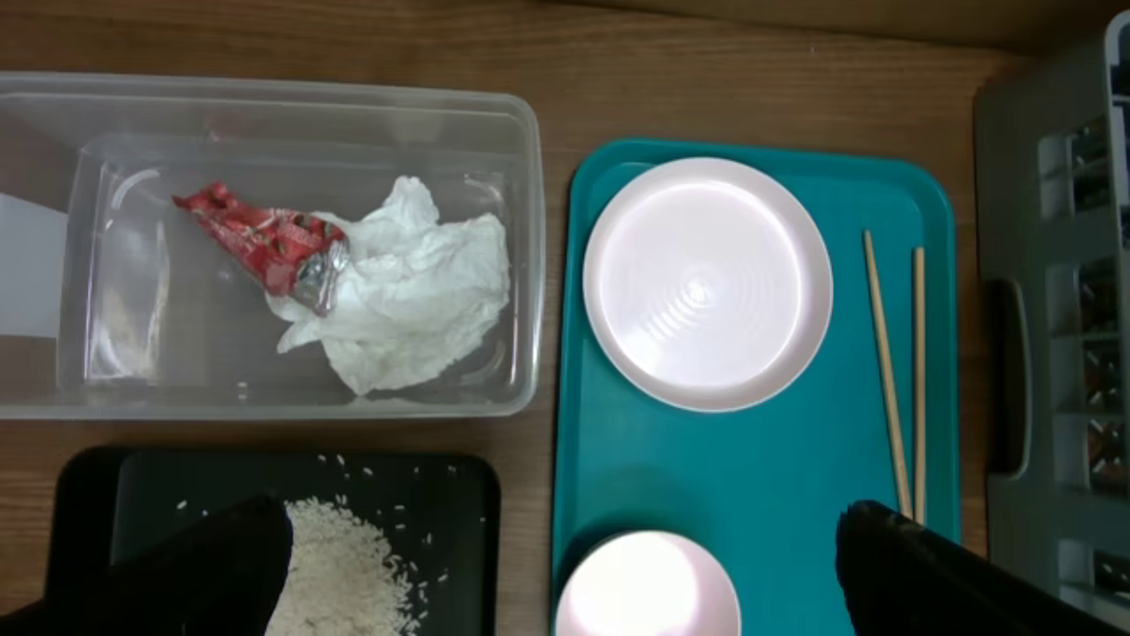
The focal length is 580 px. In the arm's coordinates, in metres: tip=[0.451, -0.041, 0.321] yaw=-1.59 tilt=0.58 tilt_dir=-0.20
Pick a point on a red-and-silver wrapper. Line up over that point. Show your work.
Red-and-silver wrapper: at (288, 246)
Where the gripper would land: (510, 417)
Gap right in the picture ~ -0.142 m
Gap up in the picture ~ 0.106 m
Picture right, in the arm's axes = (cos(yaw), sin(yaw)) = (cos(-1.59), sin(-1.59)) = (-0.019, -1.000)
Picture up, in the arm's axes = (-sin(yaw), cos(yaw)) = (1.000, -0.019)
Move = gap right * picture right + gap up * picture up = -0.142 * (-0.019, -1.000) + 0.106 * (1.000, -0.019) = (0.109, 0.140) m
New position = tip + move = (0.451, -0.041) + (0.109, 0.140) = (0.560, 0.099) m
Distance to move = sqrt(0.109**2 + 0.140**2) = 0.177 m
Lined up already (within 0.02 m)? 0.177 >= 0.02, so no
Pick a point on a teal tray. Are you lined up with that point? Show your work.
Teal tray: at (744, 479)
Where the gripper would land: (510, 417)
Gap right in the picture ~ 0.173 m
Gap up in the picture ~ -0.046 m
Picture right, in the arm's axes = (cos(yaw), sin(yaw)) = (cos(-1.59), sin(-1.59)) = (-0.019, -1.000)
Picture up, in the arm's axes = (-sin(yaw), cos(yaw)) = (1.000, -0.019)
Move = gap right * picture right + gap up * picture up = 0.173 * (-0.019, -1.000) + (-0.046) * (1.000, -0.019) = (-0.049, -0.172) m
New position = tip + move = (0.451, -0.041) + (-0.049, -0.172) = (0.402, -0.213) m
Distance to move = sqrt((-0.049)**2 + (-0.172)**2) = 0.179 m
Lined up (within 0.02 m)? 0.179 >= 0.02, so no
